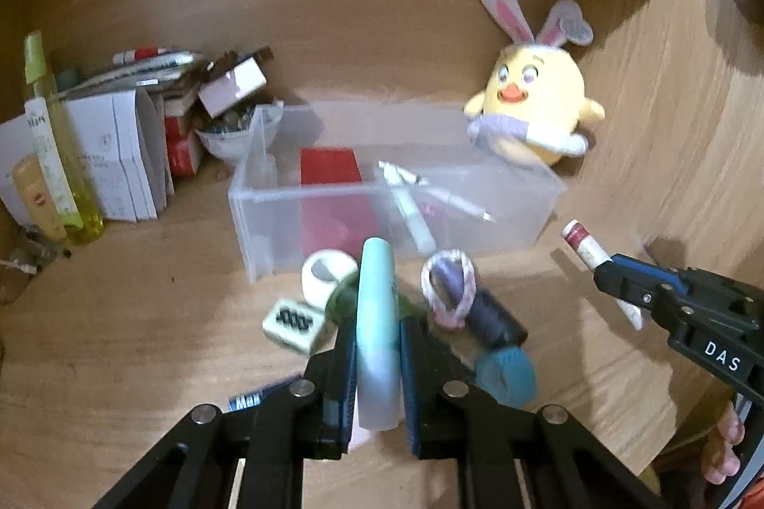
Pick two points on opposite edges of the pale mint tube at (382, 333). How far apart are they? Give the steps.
True size ≈ 1.5 cm
Opposite edges: (356, 335), (399, 333)
Size in the image = √((399 - 356)² + (335 - 333)²) = 43 px
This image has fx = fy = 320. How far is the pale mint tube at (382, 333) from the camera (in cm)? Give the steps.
Depth = focal length × true size / size in the image = 320 × 1.5 / 43 = 11.2 cm
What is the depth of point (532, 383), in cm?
15.6
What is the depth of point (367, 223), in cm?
22.0
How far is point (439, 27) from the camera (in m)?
0.37
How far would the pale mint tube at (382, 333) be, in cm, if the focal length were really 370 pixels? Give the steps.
Depth = focal length × true size / size in the image = 370 × 1.5 / 43 = 12.9 cm
